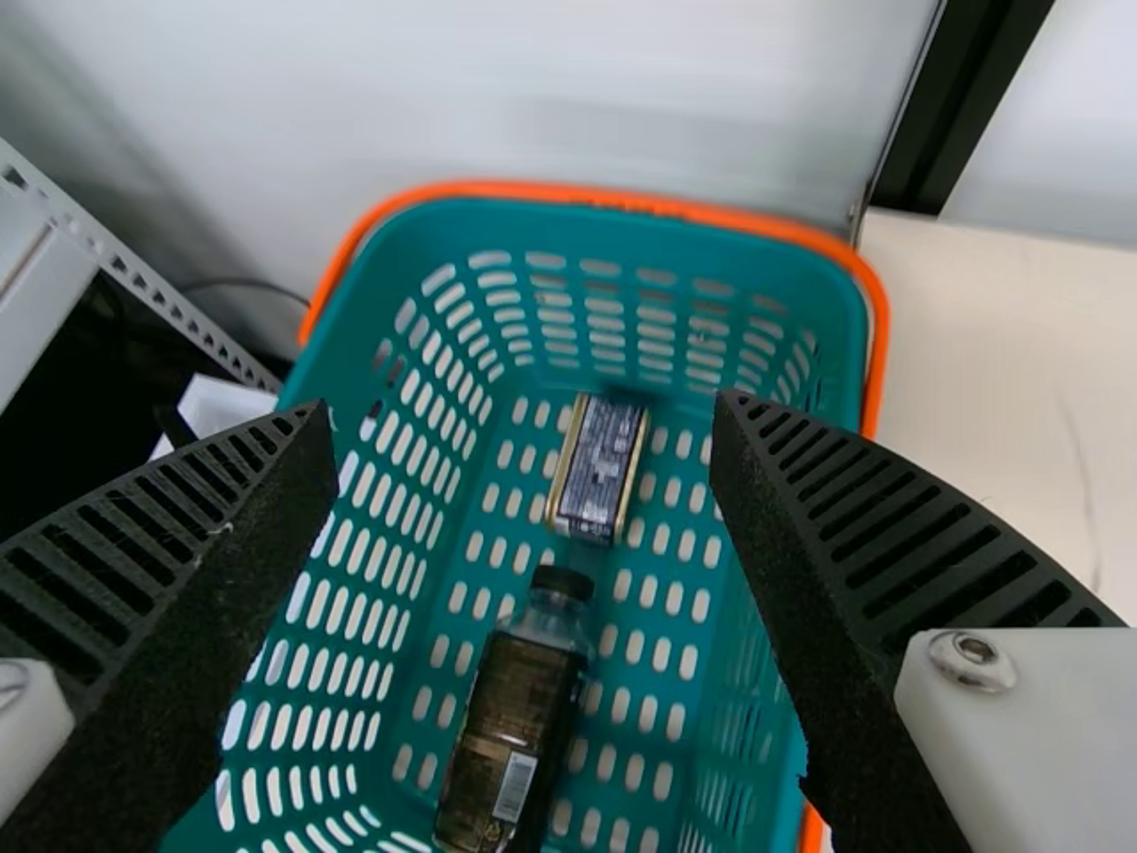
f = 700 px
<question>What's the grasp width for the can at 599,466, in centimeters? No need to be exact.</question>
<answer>5 cm</answer>
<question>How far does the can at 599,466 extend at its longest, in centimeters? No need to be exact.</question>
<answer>10 cm</answer>
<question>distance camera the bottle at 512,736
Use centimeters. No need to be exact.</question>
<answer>38 cm</answer>
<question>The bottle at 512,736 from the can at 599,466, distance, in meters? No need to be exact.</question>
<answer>0.17 m</answer>
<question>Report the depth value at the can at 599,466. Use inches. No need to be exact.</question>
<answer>18 in</answer>
